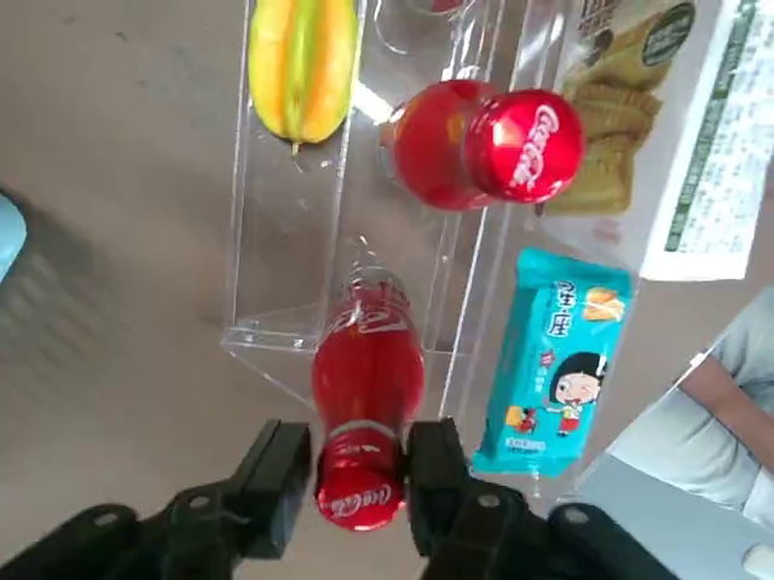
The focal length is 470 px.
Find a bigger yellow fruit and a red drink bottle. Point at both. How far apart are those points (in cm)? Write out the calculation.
Bigger yellow fruit: pixel (302, 47), depth ≈ 27.5 cm
Red drink bottle: pixel (369, 500), depth ≈ 12.0 cm
Difference across the image ≈ 20.5 cm
Depth difference = 27.5 - 12.0 = 15.5 cm
Total distance = √(difference across the image² + depth difference²) = √(20.5² + 15.5²) = 25.7 cm
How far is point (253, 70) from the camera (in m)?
0.295
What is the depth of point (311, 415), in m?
0.424
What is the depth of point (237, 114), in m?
0.344
